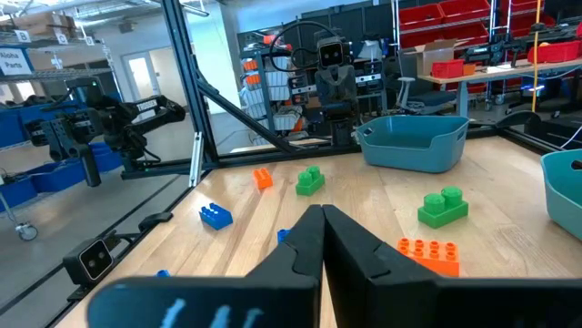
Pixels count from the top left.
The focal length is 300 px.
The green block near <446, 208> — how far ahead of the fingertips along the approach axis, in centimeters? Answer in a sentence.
In the pointing direction, the distance still to close between the jaws and the green block near <446, 208> is 25.5 centimeters.
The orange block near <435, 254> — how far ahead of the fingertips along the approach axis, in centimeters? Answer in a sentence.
In the pointing direction, the distance still to close between the jaws and the orange block near <435, 254> is 16.6 centimeters.
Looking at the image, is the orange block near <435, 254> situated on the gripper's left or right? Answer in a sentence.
Relative to the gripper, the orange block near <435, 254> is on the right.
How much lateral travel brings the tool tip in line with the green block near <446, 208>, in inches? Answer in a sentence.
The TCP must translate sideways to align with the green block near <446, 208>, by 7.7 inches to the right.
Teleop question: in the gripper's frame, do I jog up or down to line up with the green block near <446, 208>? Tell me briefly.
The gripper should go down.
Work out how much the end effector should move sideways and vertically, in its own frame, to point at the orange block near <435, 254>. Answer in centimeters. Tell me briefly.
Move 14.3 centimeters to the right and 14.6 centimeters down.
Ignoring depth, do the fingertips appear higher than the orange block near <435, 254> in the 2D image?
Yes.
